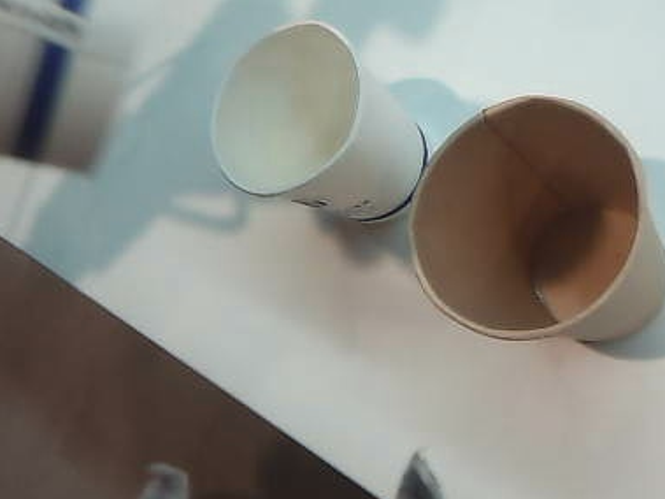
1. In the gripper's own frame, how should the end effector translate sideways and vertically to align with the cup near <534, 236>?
right 7.1 cm / down 11.5 cm
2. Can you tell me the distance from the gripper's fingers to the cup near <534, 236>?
24.3 cm
